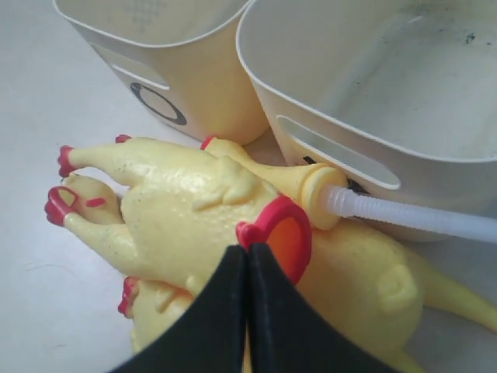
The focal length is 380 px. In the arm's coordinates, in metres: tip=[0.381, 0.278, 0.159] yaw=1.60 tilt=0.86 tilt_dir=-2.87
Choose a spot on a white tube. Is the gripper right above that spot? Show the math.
White tube: pixel (344, 203)
Going straight down, the gripper lands at: (307, 324)
Error right in the picture ≈ 0.034 m
Error up in the picture ≈ 0.056 m
Picture right, in the arm's axes = (cos(yaw), sin(yaw)) = (cos(1.60), sin(1.60)) = (-0.029, 1.000)
Picture up, in the arm's axes = (-sin(yaw), cos(yaw)) = (-1.000, -0.029)
Move = error right × picture right + error up × picture up = 0.034 × (-0.029, 1.000) + 0.056 × (-1.000, -0.029) = (-0.057, 0.032) m
Target = tip + move = (0.381, 0.278) + (-0.057, 0.032) = (0.324, 0.310) m
Distance to move = √((-0.057)² + 0.032²) = 0.065 m
Lined up (within 0.02 m)? 0.065 ≥ 0.02, so no
